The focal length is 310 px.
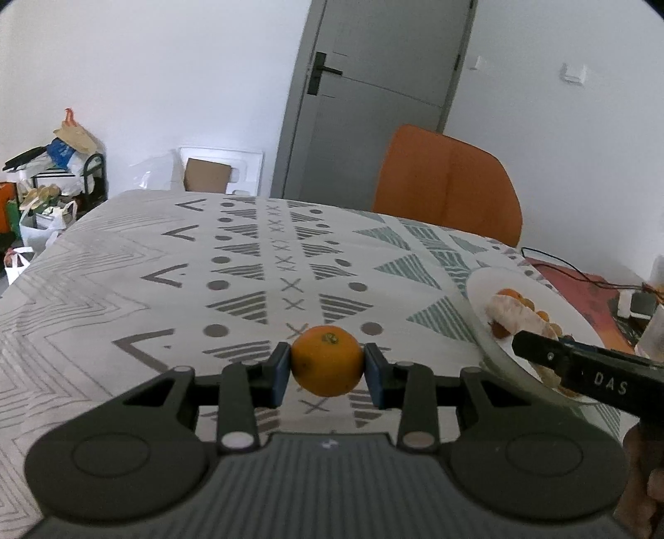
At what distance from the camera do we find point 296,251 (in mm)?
334

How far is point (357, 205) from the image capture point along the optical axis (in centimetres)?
177.6

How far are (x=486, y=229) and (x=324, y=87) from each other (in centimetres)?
112.8

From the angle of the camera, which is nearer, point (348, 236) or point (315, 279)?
point (315, 279)

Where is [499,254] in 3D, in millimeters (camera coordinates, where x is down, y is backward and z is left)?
(-41, -495, -305)

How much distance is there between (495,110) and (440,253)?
4.082 feet

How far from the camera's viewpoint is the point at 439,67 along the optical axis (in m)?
1.369

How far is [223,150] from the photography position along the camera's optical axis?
1.467m

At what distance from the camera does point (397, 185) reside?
2.239 feet

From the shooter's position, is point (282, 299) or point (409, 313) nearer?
point (282, 299)

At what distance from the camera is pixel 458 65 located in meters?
1.352

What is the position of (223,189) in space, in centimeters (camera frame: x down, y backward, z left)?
(-46.8, -153.4, 56.5)

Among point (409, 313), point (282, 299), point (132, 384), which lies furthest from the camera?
point (409, 313)

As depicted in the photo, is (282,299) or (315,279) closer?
(282,299)

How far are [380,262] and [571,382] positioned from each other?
0.256 meters

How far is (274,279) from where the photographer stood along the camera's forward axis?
277mm

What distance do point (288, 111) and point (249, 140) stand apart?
10.16 inches

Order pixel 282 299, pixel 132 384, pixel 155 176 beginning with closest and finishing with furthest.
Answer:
1. pixel 132 384
2. pixel 282 299
3. pixel 155 176

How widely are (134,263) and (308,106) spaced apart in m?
1.459

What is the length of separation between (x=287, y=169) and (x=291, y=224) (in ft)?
4.351

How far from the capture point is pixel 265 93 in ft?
4.437

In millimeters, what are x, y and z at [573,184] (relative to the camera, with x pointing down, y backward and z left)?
(-326, -791, -855)

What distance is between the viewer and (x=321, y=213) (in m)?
0.450
